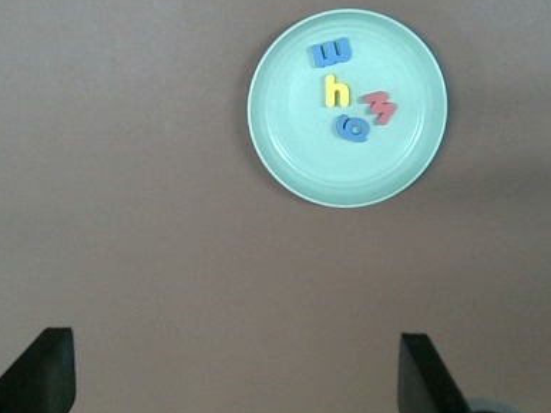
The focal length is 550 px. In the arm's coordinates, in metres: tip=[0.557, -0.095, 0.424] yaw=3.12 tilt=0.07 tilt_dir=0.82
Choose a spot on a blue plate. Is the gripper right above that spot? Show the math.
Blue plate: at (348, 98)
Going straight down, the gripper lands at: (280, 155)
Gap right in the image ~ 0.071 m
Gap up in the image ~ 0.058 m
Image right, in the arm's axes = (cos(yaw), sin(yaw)) = (cos(3.12), sin(3.12)) = (-1.000, 0.022)
Image up, in the arm's axes = (-sin(yaw), cos(yaw)) = (-0.022, -1.000)
Move = gap right * image right + gap up * image up = 0.071 * (-1.000, 0.022) + 0.058 * (-0.022, -1.000) = (-0.072, -0.056) m
Target = tip + move = (0.557, -0.095) + (-0.072, -0.056) = (0.485, -0.151) m
Distance to move = sqrt((-0.072)**2 + (-0.056)**2) = 0.091 m
Lined up (within 0.02 m)? 0.091 >= 0.02, so no
